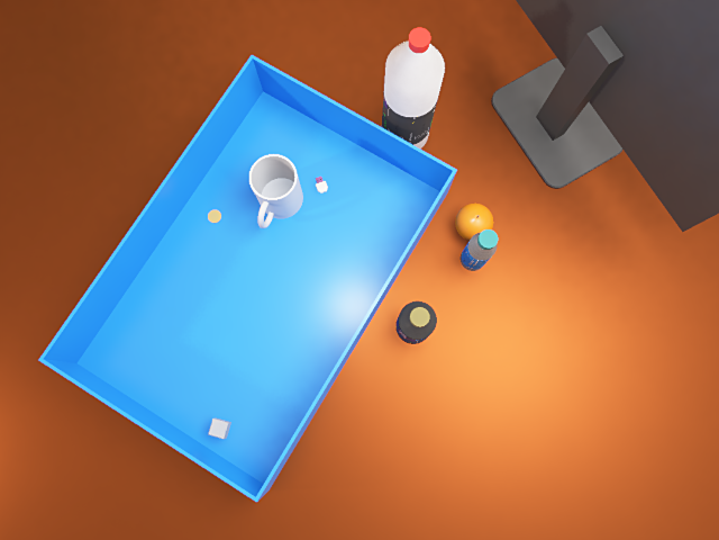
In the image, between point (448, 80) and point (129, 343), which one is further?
point (448, 80)

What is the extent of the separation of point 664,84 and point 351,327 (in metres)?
0.602

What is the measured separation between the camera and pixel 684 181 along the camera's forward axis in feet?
3.011

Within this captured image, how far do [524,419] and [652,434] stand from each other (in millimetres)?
215

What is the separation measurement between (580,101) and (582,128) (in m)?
0.164

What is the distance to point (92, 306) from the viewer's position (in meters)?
1.024

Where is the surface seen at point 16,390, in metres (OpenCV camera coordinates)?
(-0.587, 0.206, 1.077)

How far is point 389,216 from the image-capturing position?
1.133 metres

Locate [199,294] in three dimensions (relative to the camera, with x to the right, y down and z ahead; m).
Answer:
(-0.281, 0.042, 1.107)

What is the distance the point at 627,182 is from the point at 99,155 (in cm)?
96.9

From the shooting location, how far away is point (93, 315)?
104.5 cm

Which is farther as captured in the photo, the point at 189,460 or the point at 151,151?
the point at 151,151

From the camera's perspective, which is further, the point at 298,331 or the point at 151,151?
the point at 151,151

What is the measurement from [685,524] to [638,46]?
755 millimetres

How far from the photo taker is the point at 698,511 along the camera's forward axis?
1.033 meters

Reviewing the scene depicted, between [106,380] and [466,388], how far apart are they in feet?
2.021

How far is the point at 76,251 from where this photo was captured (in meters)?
1.126

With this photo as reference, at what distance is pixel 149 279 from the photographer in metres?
1.112

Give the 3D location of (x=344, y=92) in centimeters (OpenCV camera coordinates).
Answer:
(-2.9, -33.3, 118.6)

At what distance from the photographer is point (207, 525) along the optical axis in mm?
1032

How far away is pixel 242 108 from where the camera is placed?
1139 mm
